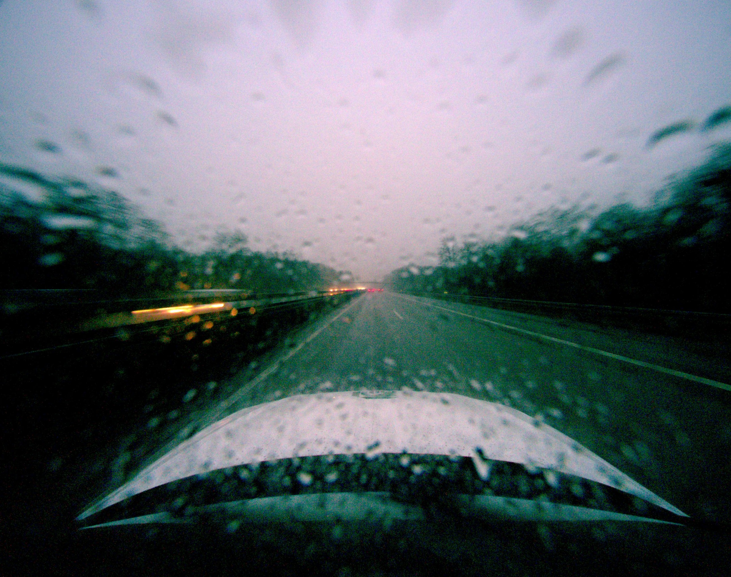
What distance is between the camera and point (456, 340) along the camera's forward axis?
7866mm

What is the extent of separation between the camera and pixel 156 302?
5107 millimetres

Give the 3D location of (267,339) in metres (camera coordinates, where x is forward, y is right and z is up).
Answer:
(7.63, -2.87, -1.46)

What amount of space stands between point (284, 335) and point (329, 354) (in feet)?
10.5

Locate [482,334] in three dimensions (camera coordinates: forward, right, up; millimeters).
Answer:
(8830, 3630, -1513)

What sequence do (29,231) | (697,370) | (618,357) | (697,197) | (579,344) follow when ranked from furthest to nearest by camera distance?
(29,231)
(697,197)
(579,344)
(618,357)
(697,370)

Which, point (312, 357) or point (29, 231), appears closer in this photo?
point (312, 357)

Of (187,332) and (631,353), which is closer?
(187,332)

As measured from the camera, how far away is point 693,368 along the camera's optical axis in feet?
16.1

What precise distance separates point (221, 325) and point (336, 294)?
2536cm

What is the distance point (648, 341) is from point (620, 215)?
120 feet

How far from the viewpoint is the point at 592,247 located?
33204mm

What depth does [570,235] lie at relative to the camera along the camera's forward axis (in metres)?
39.2

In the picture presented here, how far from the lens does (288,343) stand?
301 inches

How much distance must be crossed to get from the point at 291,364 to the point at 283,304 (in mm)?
8457

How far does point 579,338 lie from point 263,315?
9.79 metres

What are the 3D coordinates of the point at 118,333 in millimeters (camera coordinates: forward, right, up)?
(4903, -4515, -829)

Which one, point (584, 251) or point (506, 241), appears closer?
point (584, 251)

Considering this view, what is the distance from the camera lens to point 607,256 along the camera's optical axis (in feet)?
106

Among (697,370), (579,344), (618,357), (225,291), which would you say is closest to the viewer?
(697,370)

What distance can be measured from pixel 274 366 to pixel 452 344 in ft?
14.9

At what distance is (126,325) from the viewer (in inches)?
208

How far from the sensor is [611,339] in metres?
7.80
